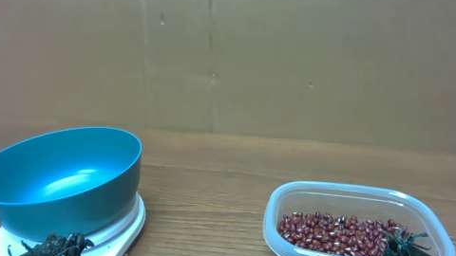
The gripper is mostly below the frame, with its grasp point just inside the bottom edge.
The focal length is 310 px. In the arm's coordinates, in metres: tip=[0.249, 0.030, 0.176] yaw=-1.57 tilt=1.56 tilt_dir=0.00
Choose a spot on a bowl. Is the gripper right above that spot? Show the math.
Bowl: at (55, 186)
Going straight down, the gripper lands: below the image
Offset right in the image ≈ -0.228 m
Offset up in the image ≈ 0.257 m
Image right, in the arm's axes = (cos(yaw), sin(yaw)) = (cos(-1.57), sin(-1.57)) = (0.001, -1.000)
Image up, in the arm's axes = (-sin(yaw), cos(yaw)) = (1.000, 0.001)
Move = offset right × image right + offset up × image up = -0.228 × (0.001, -1.000) + 0.257 × (1.000, 0.001) = (0.257, 0.228) m
Goal = tip + move = (0.249, 0.030) + (0.257, 0.228) = (0.506, 0.258) m
Distance to move = √(0.257² + 0.228²) = 0.344 m
Lined up (within 0.02 m)? 0.344 ≥ 0.02, so no
